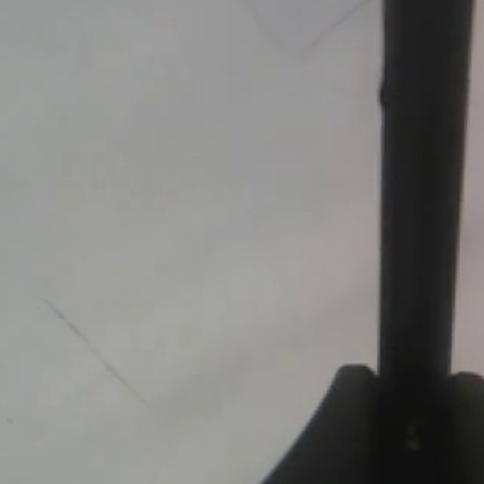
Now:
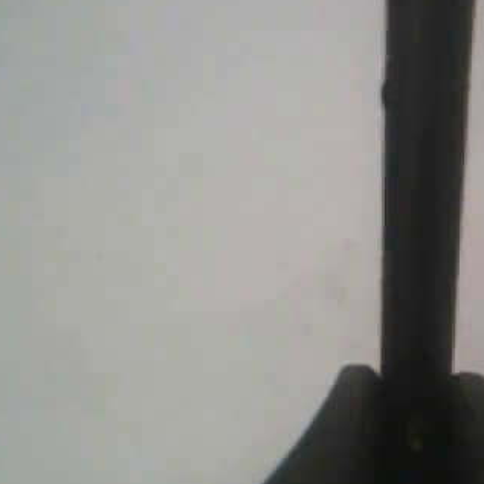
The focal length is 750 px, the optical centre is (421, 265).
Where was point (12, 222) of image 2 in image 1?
out of view
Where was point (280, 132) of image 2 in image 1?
out of view
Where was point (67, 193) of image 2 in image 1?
out of view
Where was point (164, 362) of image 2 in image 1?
out of view
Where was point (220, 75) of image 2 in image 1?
out of view
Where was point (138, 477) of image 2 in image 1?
out of view
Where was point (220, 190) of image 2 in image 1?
out of view
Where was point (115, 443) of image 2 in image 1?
out of view
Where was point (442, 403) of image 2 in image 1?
on the gripper
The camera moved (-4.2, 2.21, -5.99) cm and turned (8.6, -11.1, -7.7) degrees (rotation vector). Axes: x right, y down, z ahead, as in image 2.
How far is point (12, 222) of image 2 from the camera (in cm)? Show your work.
Same point in image 1: out of view, so can't triangulate
Estimated depth ≈ 18.6 cm
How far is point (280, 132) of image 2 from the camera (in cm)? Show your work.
Same point in image 1: out of view, so can't triangulate
Estimated depth ≈ 18.8 cm
